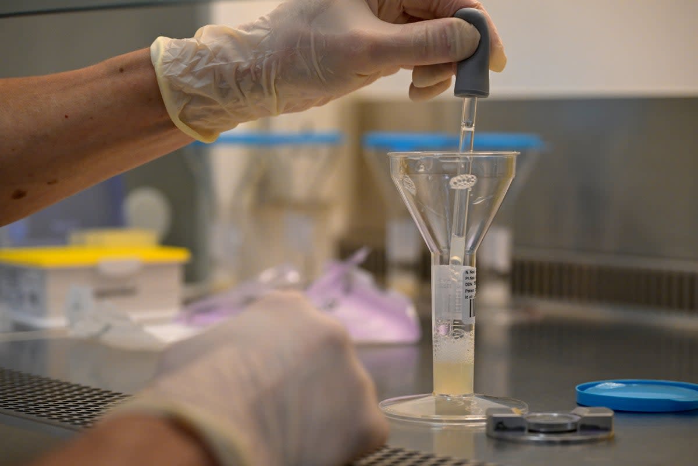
> Estimate the actual length of the glass beaker base at [446, 407]. Report lengths in meters. Leave out the unit.
0.086
> What's the span of the funnel stem at [452, 325] along its longest direction (meters)? Leave out the unit.
0.083
> Any idea how wide the funnel stem at [452, 325] is (meters)? Leave out the unit.
0.024
> Can you estimate how long the glass funnel at [453, 249] is (meters)? Leave out the unit.
0.159
